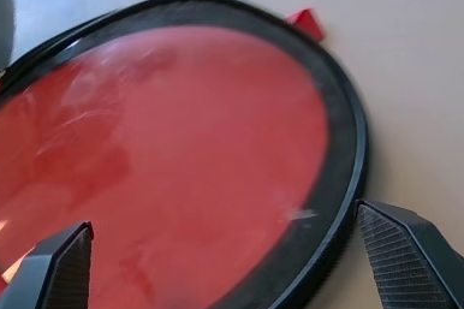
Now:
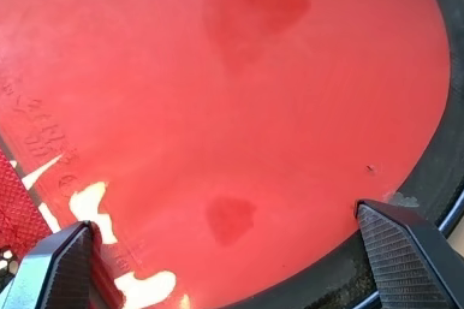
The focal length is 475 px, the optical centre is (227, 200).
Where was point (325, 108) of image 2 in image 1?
[230, 177]
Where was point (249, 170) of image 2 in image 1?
[179, 234]
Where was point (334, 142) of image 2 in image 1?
[240, 200]
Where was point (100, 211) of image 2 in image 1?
hidden
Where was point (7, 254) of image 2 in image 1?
out of view
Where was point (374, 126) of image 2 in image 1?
[269, 182]
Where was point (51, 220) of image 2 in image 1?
hidden
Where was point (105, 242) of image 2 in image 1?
out of view
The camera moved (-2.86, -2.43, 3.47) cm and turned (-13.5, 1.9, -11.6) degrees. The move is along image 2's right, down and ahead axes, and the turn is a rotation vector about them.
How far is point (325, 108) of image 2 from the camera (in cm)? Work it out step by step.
Same point in image 1: (230, 177)
Lens distortion: small
Corrected for the turn = (230, 177) rotated by (13.5, -1.9, 11.6) degrees = (230, 62)
Shift in x = 230 - 325 = -95 px
Pixels from centre = 230 - 227 = 3 px
Depth = (focal length * move right - pixels from centre * move ahead) / shift = (475 * (-2.86) - 3 * 3.47) / (-95) = (-1358.5 - 10.41) / (-95) = -1368.91 / (-95) = 14.4 cm
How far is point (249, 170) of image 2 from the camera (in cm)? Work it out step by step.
Same point in image 1: (179, 234)
Lens distortion: small
Corrected for the turn = (179, 234) rotated by (13.5, -1.9, 11.6) degrees = (168, 110)
Shift in x = 168 - 249 = -81 px
Pixels from centre = 168 - 227 = -59 px
Depth = (focal length * move right - pixels from centre * move ahead) / shift = (475 * (-2.86) - (-59) * 3.47) / (-81) = (-1358.5 - (-204.73)) / (-81) = -1153.77 / (-81) = 14.2 cm
